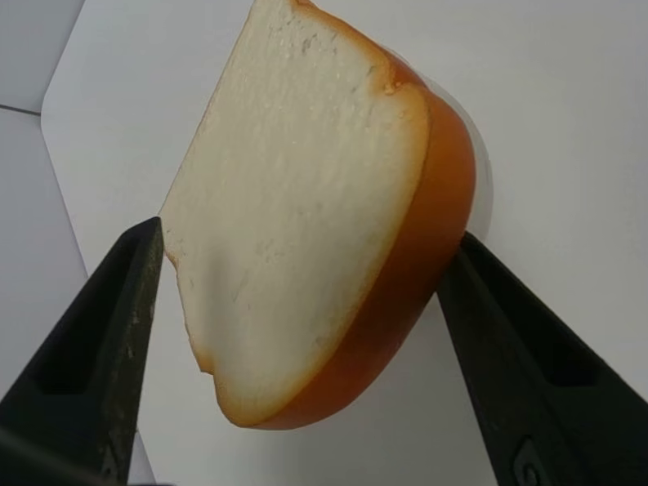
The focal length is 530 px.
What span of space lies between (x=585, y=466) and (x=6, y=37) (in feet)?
1.704

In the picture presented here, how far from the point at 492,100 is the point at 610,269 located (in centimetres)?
7.4

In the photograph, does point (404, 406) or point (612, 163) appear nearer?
point (612, 163)

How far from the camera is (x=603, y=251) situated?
0.615 ft

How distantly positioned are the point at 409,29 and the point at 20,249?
33.1 centimetres

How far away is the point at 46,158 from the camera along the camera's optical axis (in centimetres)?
47.0

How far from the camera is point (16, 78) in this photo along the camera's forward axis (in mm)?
462

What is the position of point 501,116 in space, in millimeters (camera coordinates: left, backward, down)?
(-66, -209, -48)

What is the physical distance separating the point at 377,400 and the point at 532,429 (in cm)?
15.3

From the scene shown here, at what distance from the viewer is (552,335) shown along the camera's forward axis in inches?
4.03

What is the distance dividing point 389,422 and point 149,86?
0.917 feet

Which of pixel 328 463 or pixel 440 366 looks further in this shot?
pixel 328 463

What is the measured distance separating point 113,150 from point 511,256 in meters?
0.311

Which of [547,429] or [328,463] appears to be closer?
[547,429]

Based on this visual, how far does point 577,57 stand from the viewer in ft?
0.638

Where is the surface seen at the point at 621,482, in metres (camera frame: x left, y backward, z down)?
(-0.038, -0.074, 0.031)

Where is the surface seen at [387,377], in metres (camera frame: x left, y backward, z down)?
(-0.027, -0.236, 0.059)

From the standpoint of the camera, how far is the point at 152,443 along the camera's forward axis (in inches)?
13.69

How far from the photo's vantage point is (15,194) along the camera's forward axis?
419 mm

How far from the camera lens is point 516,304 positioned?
11.1 cm

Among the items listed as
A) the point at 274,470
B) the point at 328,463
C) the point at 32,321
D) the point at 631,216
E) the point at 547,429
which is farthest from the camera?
the point at 32,321

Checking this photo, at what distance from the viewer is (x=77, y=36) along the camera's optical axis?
0.446 meters

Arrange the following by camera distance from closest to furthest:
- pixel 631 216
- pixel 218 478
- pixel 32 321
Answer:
pixel 631 216 < pixel 218 478 < pixel 32 321
